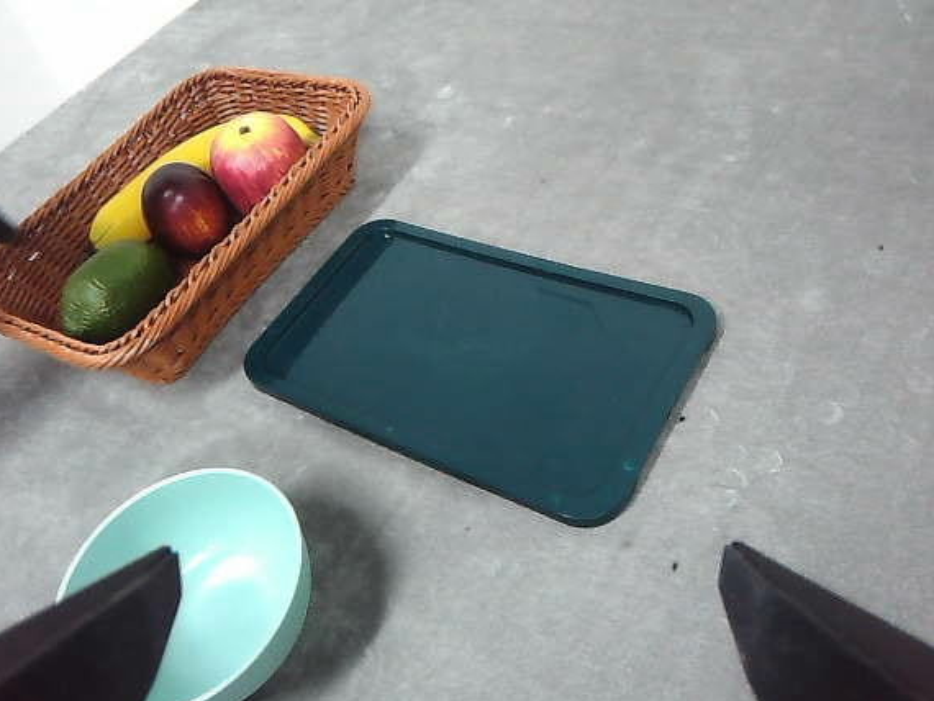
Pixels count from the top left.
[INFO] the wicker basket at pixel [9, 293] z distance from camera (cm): 54
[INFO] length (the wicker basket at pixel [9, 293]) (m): 0.30
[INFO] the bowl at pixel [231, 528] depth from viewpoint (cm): 39
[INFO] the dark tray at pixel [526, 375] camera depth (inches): 17
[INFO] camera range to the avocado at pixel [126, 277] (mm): 491
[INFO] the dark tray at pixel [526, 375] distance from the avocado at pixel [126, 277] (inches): 11
